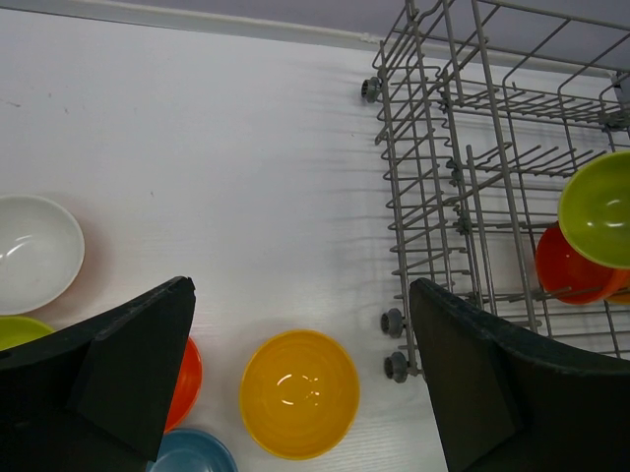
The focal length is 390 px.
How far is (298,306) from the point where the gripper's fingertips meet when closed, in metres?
0.32

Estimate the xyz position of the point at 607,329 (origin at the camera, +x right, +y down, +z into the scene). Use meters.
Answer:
(0.411, 0.125, 0.540)

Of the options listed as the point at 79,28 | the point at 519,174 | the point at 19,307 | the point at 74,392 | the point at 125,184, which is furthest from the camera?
the point at 519,174

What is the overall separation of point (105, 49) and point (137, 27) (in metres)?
0.05

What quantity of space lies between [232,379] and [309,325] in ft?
0.34

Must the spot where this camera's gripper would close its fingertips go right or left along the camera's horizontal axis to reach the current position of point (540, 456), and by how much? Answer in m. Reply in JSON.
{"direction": "right", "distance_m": 0.046}

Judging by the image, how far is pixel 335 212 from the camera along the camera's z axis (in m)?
0.51

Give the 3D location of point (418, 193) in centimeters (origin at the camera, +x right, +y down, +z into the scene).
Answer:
(14.0, -6.7, 53.5)

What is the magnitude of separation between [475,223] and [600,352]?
0.25 meters

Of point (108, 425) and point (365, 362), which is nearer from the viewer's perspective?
point (108, 425)

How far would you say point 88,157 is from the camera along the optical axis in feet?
1.47

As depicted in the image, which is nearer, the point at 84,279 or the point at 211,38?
the point at 84,279

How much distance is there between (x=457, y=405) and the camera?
3.99 inches

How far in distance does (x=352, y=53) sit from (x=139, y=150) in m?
0.34

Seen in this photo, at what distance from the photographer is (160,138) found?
475 mm

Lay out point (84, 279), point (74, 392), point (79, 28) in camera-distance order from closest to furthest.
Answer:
point (74, 392) < point (84, 279) < point (79, 28)

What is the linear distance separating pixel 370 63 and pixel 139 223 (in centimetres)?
40.8

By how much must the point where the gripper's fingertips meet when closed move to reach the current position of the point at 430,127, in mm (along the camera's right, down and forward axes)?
(125, -137, 256)

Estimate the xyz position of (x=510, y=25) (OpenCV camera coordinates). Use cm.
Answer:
(29.0, -32.6, 57.4)

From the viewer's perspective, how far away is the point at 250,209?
0.48 m

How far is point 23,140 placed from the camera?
435 millimetres

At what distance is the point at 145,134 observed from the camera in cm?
47.1

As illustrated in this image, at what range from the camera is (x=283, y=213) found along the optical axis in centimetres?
48.8

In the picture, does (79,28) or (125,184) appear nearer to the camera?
(125,184)

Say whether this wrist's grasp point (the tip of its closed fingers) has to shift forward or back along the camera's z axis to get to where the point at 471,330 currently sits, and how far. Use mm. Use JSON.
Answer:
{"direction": "back", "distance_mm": 58}

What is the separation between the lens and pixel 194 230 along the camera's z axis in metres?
0.46

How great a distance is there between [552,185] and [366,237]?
1.030 feet
